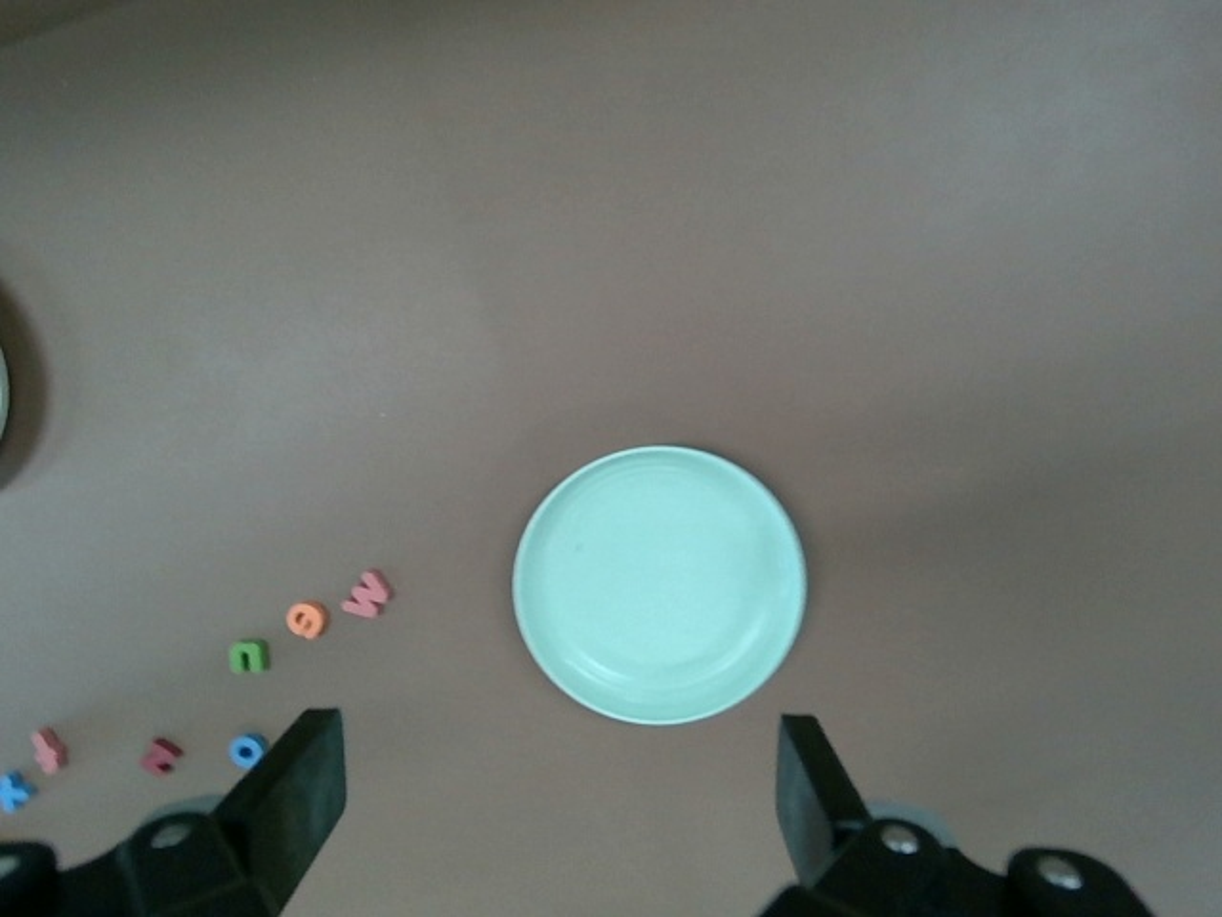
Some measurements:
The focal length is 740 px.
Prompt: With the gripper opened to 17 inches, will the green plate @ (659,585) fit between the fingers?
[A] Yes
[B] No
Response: [A]

